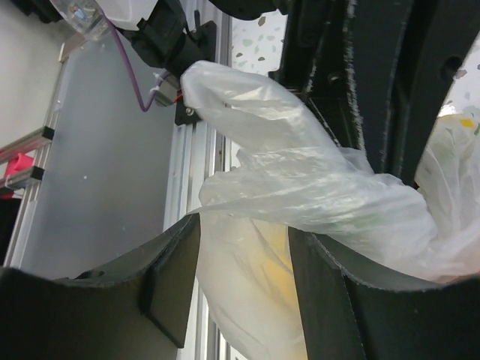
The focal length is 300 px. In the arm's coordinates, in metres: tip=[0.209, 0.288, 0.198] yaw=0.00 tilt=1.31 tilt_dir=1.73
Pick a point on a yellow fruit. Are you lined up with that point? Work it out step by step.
Yellow fruit: pixel (271, 259)
Spot straight below the gripper: (243, 220)
Gap right in the picture ≈ 0.006 m
Gap up in the picture ≈ -0.018 m
Picture right, in the arm's axes = (cos(yaw), sin(yaw)) = (cos(0.00), sin(0.00)) = (1.000, 0.000)
Picture up, in the arm's axes = (-sin(yaw), cos(yaw)) = (0.000, 1.000)
Move = gap right * picture right + gap up * picture up = 0.006 * (1.000, 0.000) + (-0.018) * (0.000, 1.000) = (0.006, -0.018) m
Goal = tip + move = (0.209, 0.288) + (0.006, -0.018) = (0.215, 0.270) m
Length of the move = sqrt(0.006^2 + (-0.018)^2) = 0.019 m
Lined up (within 0.02 m)? 0.019 < 0.02, so yes
